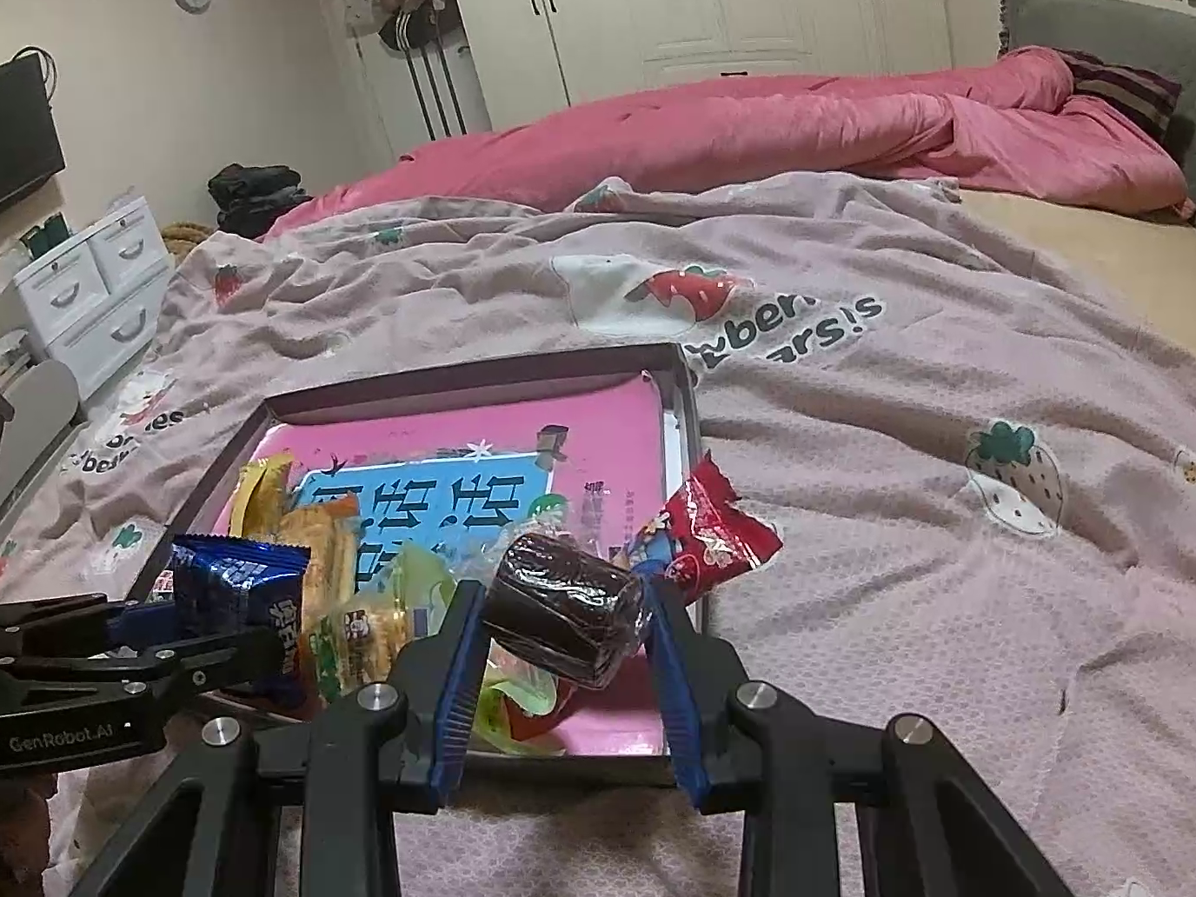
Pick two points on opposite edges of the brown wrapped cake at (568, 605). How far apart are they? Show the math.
Physical span ≈ 3.0 cm
Edges: (536, 666), (595, 555)
Span in pixels = sqrt((595 - 536)^2 + (666 - 555)^2) = 126 px
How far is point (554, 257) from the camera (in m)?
0.41
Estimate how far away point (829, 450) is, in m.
0.24
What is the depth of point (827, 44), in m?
1.72
